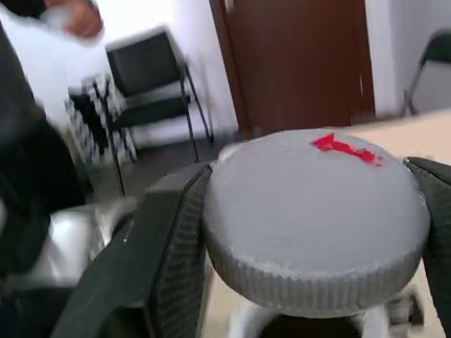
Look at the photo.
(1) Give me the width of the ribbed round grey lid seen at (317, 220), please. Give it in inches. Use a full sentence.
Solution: The ribbed round grey lid seen at (317, 220) measures 1.8 inches across.
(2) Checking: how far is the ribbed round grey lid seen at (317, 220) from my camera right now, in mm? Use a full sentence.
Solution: The depth of the ribbed round grey lid seen at (317, 220) is 82 millimetres.
